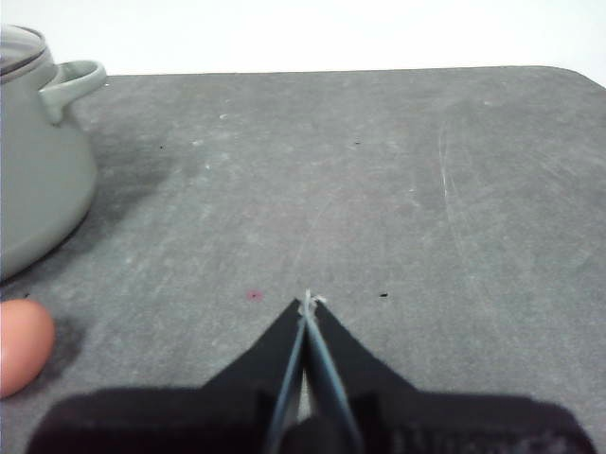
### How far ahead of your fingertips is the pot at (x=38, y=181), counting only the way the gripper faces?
~16.6 cm

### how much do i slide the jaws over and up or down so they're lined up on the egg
15.2 cm to the left, then 6.9 cm down

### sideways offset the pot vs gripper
18.3 cm to the left

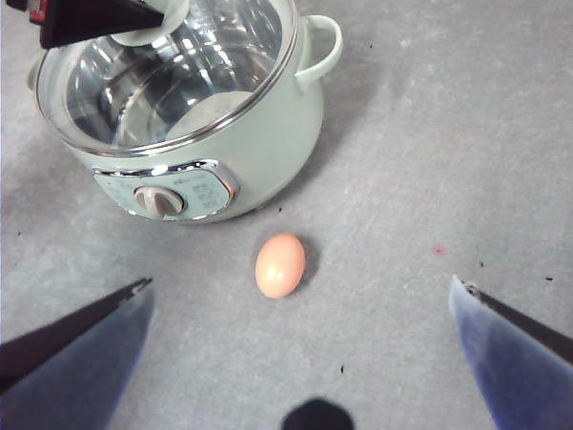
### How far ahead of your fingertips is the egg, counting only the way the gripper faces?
~20.8 cm

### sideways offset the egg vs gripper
2.6 cm to the left

